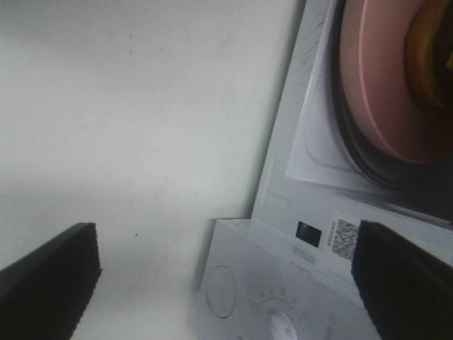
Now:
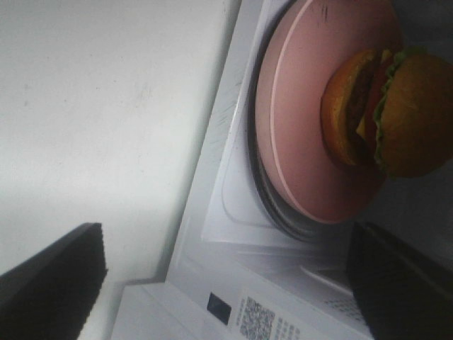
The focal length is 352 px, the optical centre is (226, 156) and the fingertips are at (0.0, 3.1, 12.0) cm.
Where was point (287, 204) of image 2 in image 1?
[370, 145]
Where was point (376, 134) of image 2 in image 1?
out of view
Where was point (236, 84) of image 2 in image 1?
[318, 25]
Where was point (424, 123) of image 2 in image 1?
out of view
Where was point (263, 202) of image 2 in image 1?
[345, 144]
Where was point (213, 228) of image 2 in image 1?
[297, 166]
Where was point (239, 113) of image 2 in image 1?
[322, 53]
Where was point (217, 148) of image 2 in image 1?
[299, 90]
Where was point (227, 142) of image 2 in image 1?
[310, 83]
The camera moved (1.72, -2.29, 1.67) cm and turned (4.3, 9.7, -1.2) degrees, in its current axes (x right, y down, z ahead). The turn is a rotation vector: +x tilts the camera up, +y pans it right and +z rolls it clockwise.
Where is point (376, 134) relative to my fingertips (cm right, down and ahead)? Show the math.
In image 1: out of view, so can't triangulate
Depth ≈ 28.2 cm
Right of the camera ≈ 11.8 cm
Down from the camera ≈ -1.7 cm
From the fingertips = (right, down, depth) - fingertips = (11.8, -1.7, 28.2) - (0.0, 3.1, 12.0) = (11.8, -4.8, 16.2) cm
Between the fingers? no
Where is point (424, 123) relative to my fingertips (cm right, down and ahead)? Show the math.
In image 1: out of view, so can't triangulate
Depth ≈ 26.3 cm
Right of the camera ≈ 14.6 cm
Down from the camera ≈ -2.4 cm
From the fingertips = (right, down, depth) - fingertips = (14.6, -2.4, 26.3) - (0.0, 3.1, 12.0) = (14.6, -5.5, 14.3) cm
Between the fingers? no
